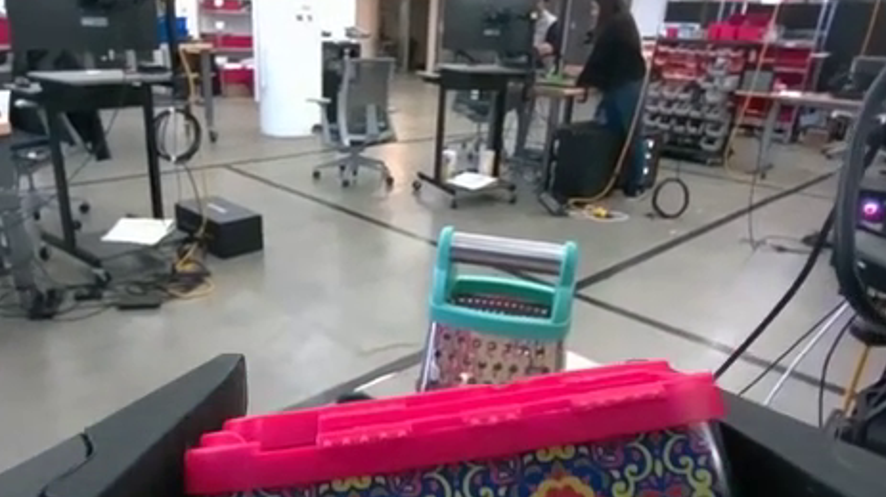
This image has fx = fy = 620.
**Question:** how far sideways is the red-lidded container seen at [525, 496] from the tool tip
**Answer:** 0.6 cm to the right.

